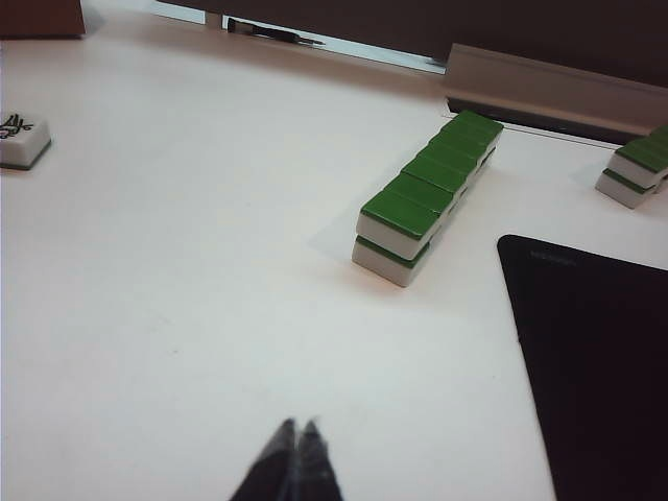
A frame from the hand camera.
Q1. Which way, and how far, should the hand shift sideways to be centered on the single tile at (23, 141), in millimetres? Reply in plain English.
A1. The left-right offset of the single tile at (23, 141) with respect to the end effector is 213 mm to the left.

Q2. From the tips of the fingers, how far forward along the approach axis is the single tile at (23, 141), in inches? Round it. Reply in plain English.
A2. In the pointing direction, the distance still to close between the jaws and the single tile at (23, 141) is 10 in.

